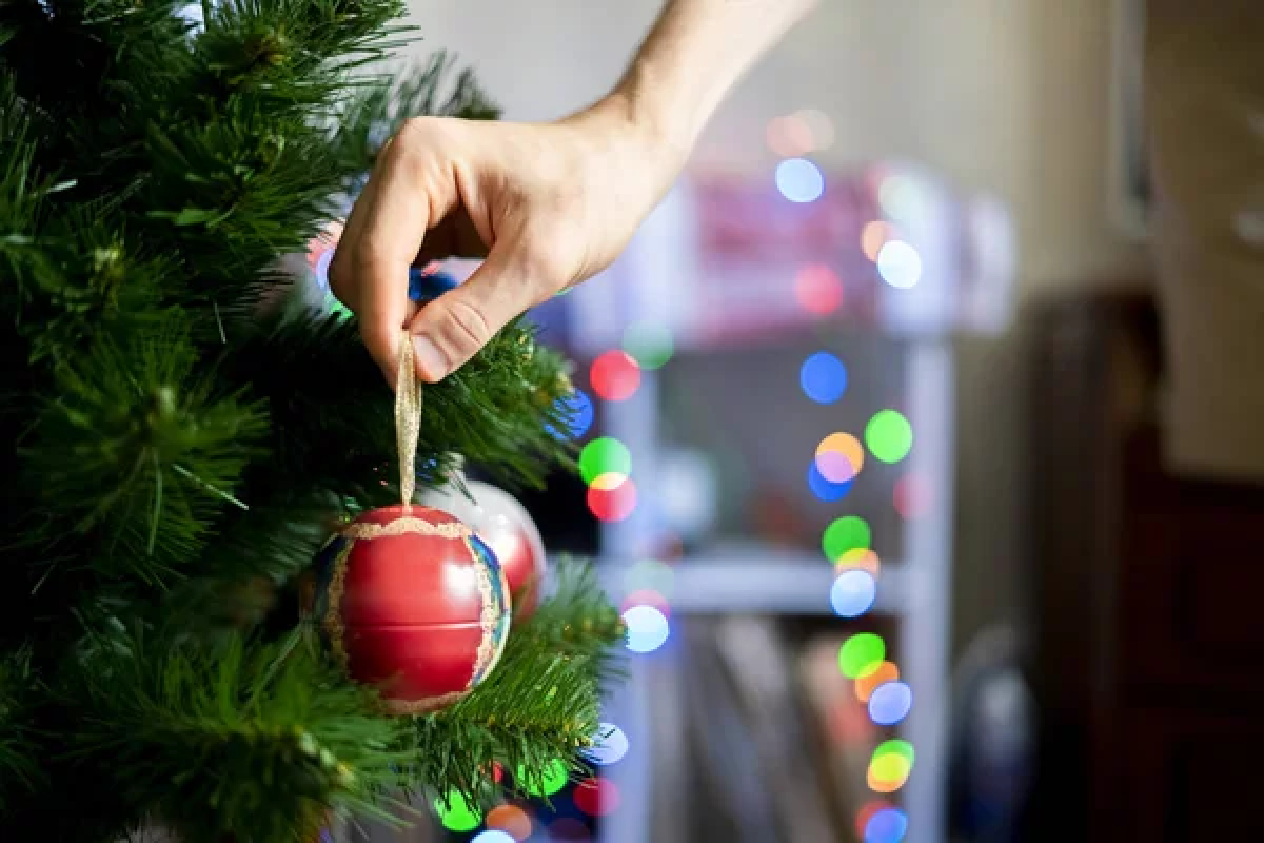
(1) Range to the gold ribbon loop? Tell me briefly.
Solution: Maybe 25.8 in.
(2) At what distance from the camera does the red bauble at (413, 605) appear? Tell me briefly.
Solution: Around 24.4 in.
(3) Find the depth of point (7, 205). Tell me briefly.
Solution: Close to 23.6 in.
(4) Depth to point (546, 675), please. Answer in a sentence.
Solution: I'd estimate 26.1 in.
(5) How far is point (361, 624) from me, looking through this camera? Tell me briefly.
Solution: Around 24.4 in.
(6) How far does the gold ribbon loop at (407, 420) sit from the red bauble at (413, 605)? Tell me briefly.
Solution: Roughly 2.8 in in a straight line.
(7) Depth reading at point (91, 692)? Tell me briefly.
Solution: Looks like 24.3 in.
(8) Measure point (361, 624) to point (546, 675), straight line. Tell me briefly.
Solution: Close to 3.0 in.
